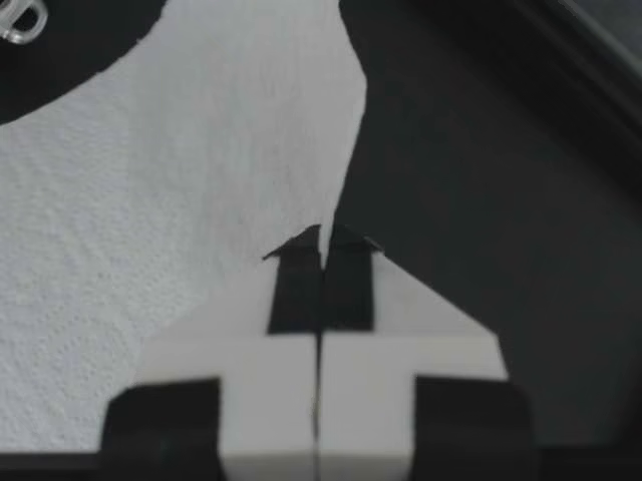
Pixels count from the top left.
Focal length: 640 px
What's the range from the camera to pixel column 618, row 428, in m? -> About 0.277 m.
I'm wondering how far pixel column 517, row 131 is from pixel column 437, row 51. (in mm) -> About 53 mm.
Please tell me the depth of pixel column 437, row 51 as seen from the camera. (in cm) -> About 29.4 cm.
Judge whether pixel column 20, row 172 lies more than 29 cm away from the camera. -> Nope.
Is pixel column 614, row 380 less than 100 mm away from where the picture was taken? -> Nope.
